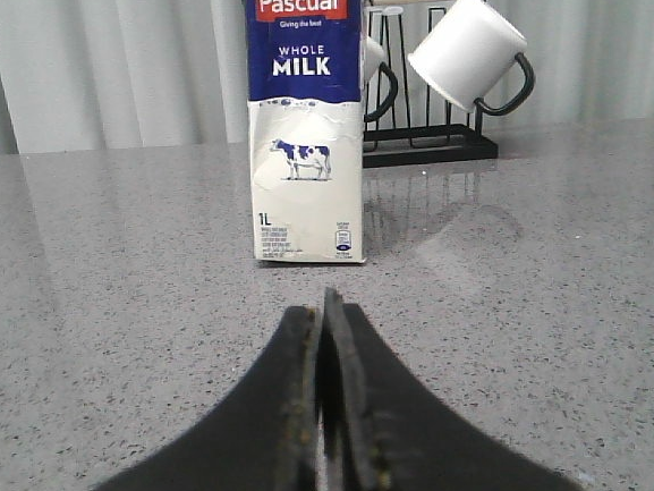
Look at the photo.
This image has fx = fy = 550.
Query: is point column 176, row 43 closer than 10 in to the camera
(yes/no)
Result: no
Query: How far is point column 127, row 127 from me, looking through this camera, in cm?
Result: 77.4 cm
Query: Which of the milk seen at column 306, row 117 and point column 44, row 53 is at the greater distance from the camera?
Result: point column 44, row 53
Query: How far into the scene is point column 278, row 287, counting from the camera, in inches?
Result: 14.1 in
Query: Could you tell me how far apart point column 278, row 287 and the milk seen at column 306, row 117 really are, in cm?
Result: 11.0 cm
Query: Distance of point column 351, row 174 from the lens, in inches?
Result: 13.9 in
